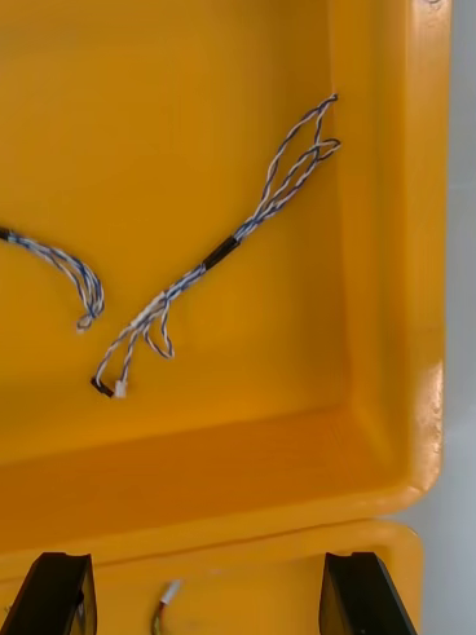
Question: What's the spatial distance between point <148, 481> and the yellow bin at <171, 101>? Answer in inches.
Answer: 7.1

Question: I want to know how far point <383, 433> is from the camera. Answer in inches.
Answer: 10.0

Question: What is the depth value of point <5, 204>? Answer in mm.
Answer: 228

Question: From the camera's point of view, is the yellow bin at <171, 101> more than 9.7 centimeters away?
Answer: yes

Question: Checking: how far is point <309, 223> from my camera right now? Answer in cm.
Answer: 25.1

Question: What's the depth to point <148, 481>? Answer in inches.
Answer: 10.1

